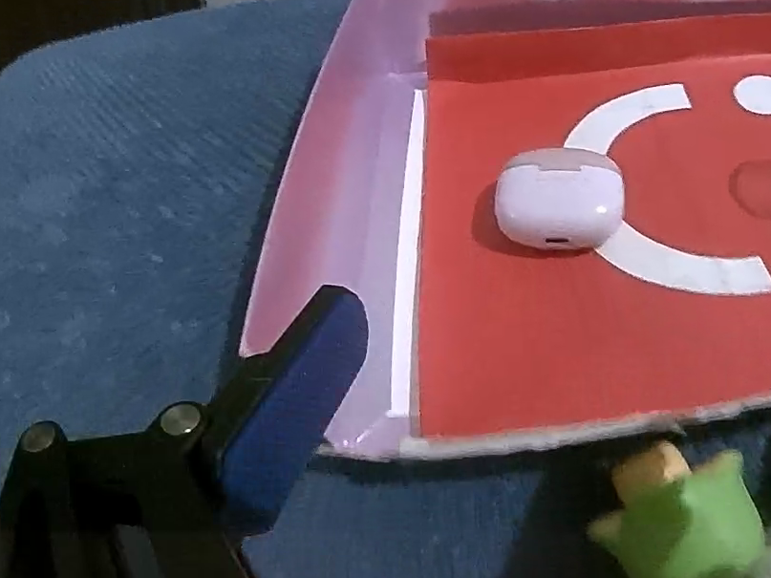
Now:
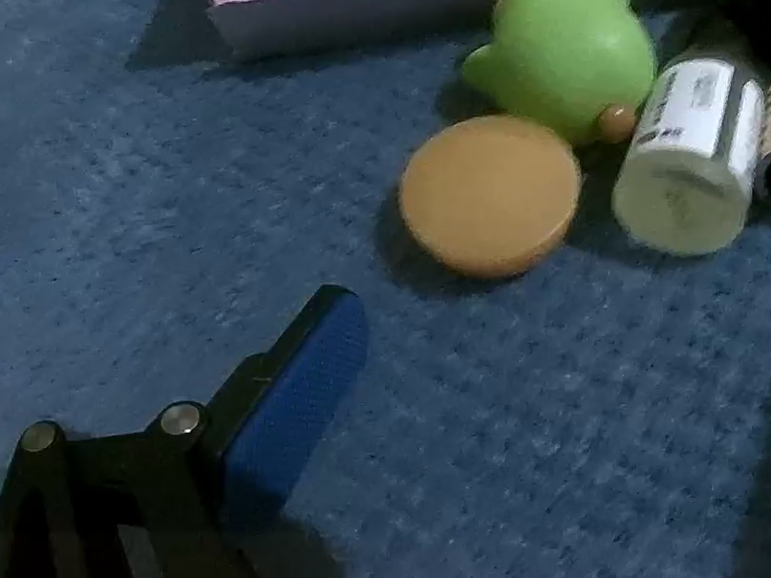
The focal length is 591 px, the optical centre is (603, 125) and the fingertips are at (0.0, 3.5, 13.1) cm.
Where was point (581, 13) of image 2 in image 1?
[705, 515]
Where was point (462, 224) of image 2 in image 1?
out of view
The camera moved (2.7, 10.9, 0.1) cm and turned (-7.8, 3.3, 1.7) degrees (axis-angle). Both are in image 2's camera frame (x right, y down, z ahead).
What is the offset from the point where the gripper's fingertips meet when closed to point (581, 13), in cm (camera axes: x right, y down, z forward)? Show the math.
In image 1: (705, 515)
Lens distortion: too large to triangulate
Estimated depth ~ 13.7 cm
Right of the camera = (x - centre x) * depth / focal length = (581 - 603) * 13.7 / 591 = -0.5 cm
Down from the camera = (y - centre y) * depth / focal length = (13 - 125) * 13.7 / 591 = -2.6 cm
Offset = (right, down, depth) - fingertips = (-0.5, -2.6, 13.7) - (0.0, 3.5, 13.1) = (-0.5, -6.1, 0.6) cm
Between the fingers? no
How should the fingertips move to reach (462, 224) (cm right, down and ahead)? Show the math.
In image 1: out of view, so can't triangulate
Estimated depth ~ 11.6 cm
Right of the camera = (x - centre x) * depth / focal length = (462 - 603) * 11.6 / 591 = -2.8 cm
Down from the camera = (y - centre y) * depth / focal length = (224 - 125) * 11.6 / 591 = 1.9 cm
Offset = (right, down, depth) - fingertips = (-2.8, 1.9, 11.6) - (0.0, 3.5, 13.1) = (-2.8, -1.6, -1.5) cm
Between the fingers? maybe
